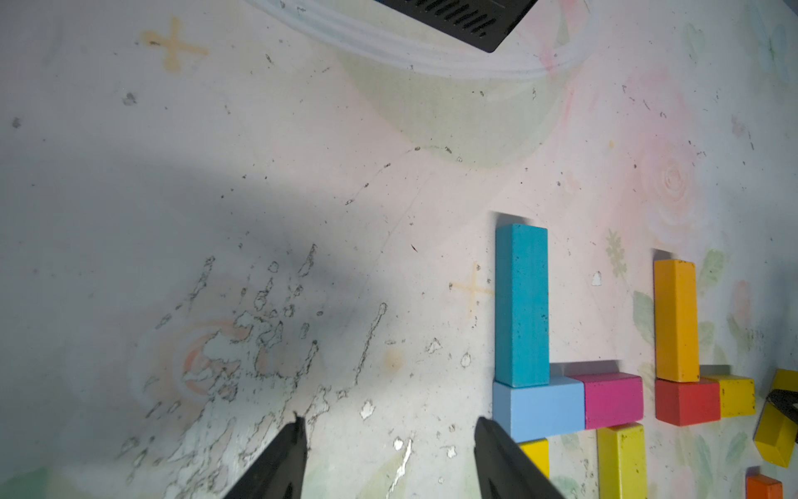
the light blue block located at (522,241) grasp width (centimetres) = 3.1
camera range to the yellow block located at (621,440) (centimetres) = 18.6
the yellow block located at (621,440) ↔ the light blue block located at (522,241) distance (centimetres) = 14.6
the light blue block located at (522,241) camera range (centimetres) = 16.5
